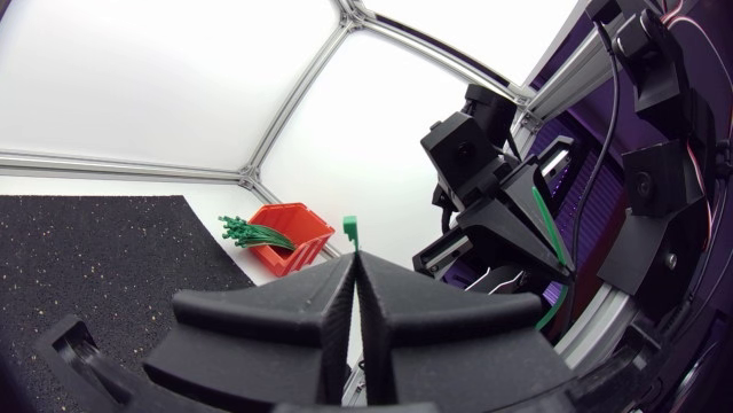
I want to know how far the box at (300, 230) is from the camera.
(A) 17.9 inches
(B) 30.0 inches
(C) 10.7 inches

B

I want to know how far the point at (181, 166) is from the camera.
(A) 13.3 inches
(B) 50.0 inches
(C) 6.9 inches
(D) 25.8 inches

D

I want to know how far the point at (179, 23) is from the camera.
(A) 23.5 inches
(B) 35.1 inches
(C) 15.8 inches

C

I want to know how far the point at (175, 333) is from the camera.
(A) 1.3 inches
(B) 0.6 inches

A

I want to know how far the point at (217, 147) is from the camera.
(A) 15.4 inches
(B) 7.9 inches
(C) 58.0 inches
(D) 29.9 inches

D

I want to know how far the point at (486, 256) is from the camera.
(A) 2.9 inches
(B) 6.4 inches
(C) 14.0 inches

B

